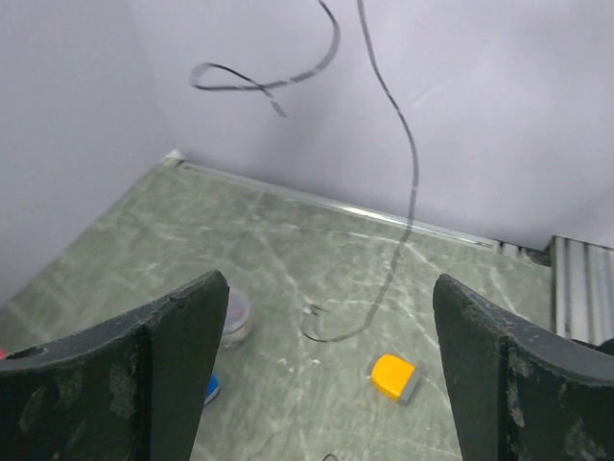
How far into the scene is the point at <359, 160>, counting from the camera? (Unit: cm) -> 68.5 cm from the camera.
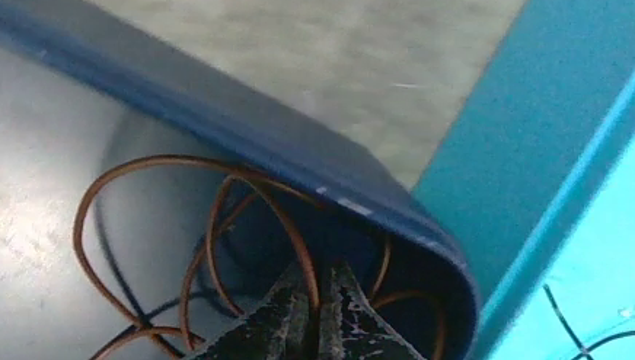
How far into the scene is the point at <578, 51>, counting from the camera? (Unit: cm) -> 13.4 cm from the camera.
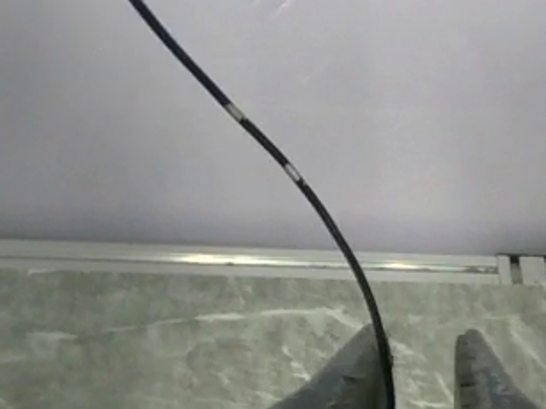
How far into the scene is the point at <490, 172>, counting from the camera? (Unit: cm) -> 57.0 cm from the camera.
